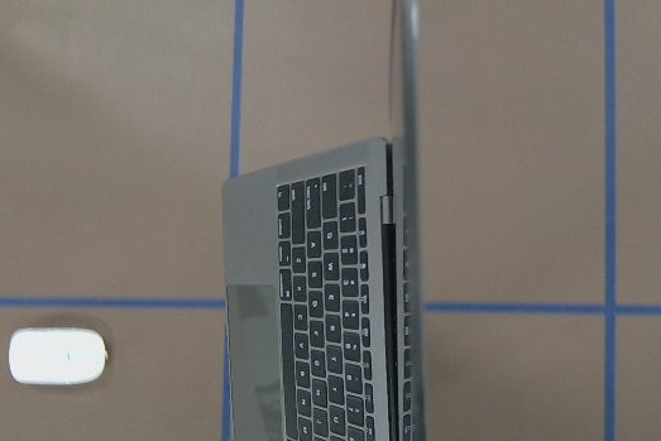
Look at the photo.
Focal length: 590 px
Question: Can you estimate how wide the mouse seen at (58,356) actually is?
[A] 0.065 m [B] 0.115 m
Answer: A

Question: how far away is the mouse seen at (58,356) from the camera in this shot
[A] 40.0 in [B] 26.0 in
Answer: B

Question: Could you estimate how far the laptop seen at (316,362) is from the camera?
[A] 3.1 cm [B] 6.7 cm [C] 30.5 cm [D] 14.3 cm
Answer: C

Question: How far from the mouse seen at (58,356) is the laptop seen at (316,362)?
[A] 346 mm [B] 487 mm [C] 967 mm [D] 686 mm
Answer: B

